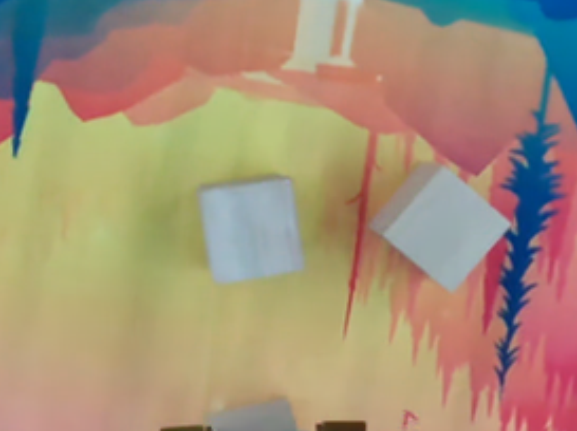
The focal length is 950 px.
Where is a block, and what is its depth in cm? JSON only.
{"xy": [438, 222], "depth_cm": 30.6}
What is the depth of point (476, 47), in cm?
33.2
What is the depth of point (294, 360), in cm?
33.4
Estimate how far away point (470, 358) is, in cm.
34.0
